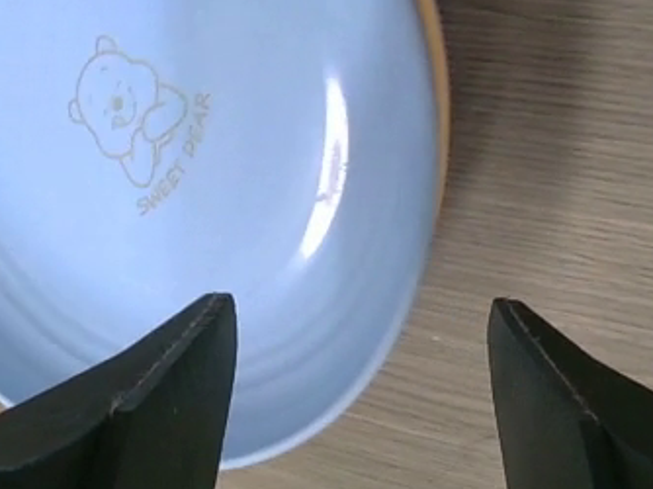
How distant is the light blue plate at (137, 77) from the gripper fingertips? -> 12.0cm
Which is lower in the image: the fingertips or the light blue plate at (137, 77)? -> the fingertips
